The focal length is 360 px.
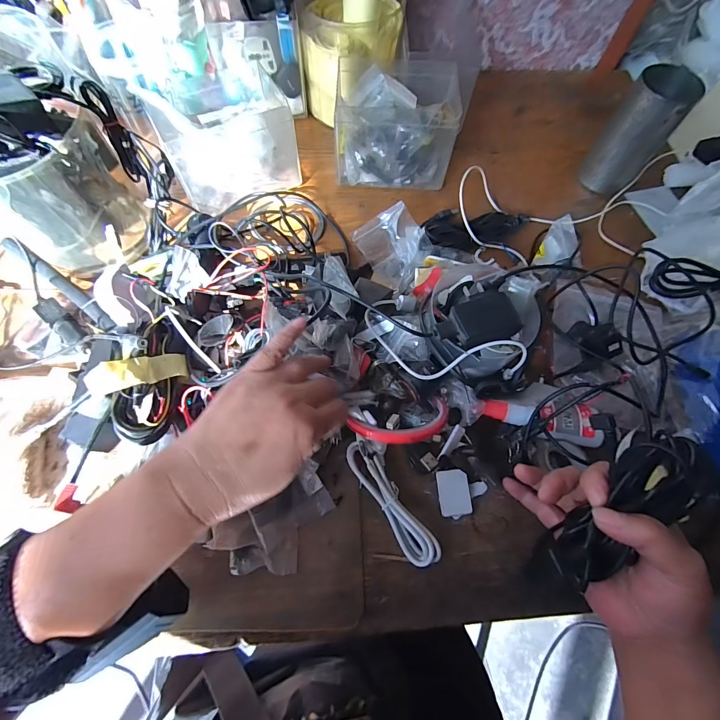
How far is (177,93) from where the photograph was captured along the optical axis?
0.44 metres

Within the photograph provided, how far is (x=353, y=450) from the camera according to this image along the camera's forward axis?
0.31 m

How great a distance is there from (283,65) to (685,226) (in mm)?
510

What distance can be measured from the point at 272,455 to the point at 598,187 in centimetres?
51.4

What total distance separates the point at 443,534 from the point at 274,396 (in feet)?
0.60

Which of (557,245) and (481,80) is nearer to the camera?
(557,245)

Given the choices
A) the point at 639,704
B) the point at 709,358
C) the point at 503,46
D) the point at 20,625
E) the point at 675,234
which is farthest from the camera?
the point at 503,46

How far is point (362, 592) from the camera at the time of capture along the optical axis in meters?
0.27

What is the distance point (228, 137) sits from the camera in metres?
0.41

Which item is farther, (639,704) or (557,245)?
(557,245)

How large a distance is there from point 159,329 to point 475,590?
33.5cm

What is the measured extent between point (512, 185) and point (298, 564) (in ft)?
1.61

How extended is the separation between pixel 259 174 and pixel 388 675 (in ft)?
1.82

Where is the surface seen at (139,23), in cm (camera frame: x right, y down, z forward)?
(-26.0, -39.6, 42.2)

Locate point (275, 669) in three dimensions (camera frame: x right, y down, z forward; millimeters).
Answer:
(-92, 339, 392)

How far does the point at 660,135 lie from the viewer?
1.286 ft

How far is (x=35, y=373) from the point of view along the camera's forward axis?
339 mm

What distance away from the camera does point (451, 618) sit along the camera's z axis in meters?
0.27

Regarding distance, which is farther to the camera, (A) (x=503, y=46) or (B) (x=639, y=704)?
(A) (x=503, y=46)

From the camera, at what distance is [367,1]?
16.05 inches

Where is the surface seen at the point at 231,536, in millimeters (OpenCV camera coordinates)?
(-99, 136, 275)

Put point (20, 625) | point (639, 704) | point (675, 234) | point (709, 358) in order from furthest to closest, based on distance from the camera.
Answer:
point (675, 234)
point (709, 358)
point (639, 704)
point (20, 625)

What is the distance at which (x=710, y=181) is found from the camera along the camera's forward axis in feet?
1.14
